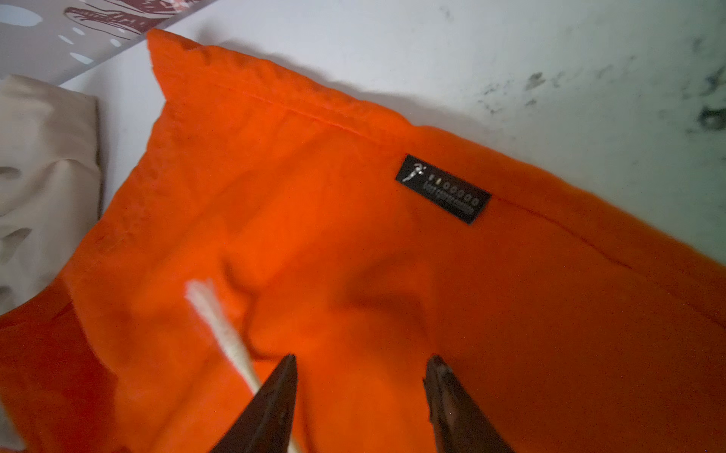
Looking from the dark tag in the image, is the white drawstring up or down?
down
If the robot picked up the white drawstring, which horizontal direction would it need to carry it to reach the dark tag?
right
